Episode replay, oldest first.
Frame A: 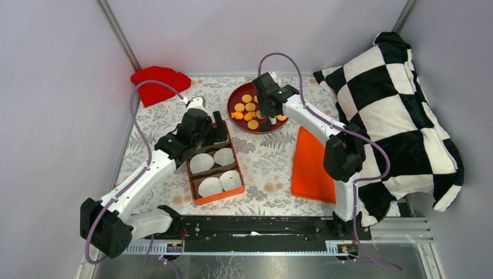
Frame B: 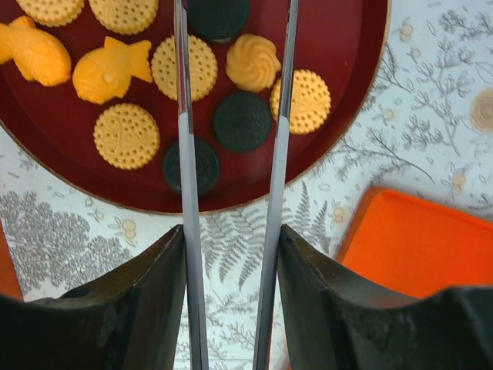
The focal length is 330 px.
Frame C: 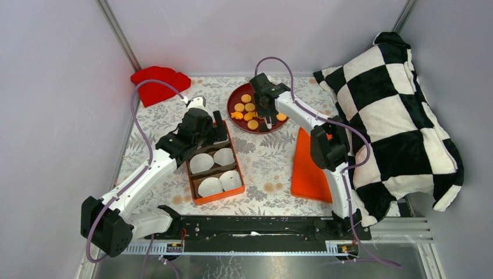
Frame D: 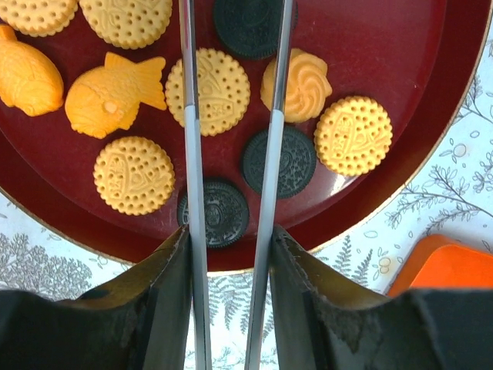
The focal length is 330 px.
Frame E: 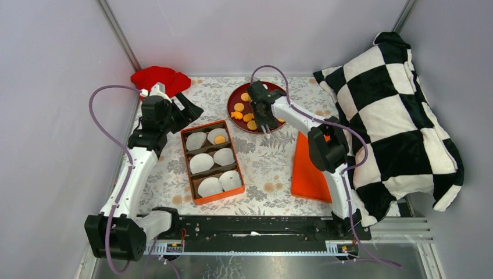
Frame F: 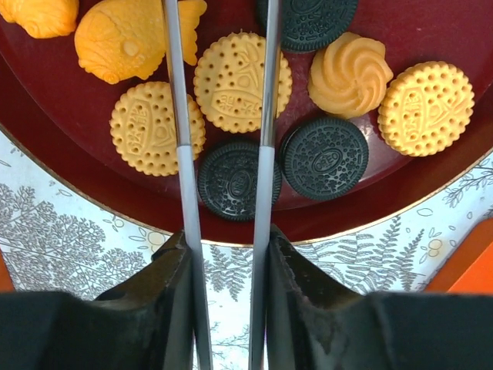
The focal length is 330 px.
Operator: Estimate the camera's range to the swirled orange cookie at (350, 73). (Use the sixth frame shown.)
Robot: approx. 15.9 centimeters
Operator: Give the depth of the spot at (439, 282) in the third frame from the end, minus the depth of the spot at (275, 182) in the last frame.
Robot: 7.8 centimeters
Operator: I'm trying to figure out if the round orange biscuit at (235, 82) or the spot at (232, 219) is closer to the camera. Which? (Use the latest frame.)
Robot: the round orange biscuit at (235, 82)
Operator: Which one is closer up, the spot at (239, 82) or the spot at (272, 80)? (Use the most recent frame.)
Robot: the spot at (272, 80)
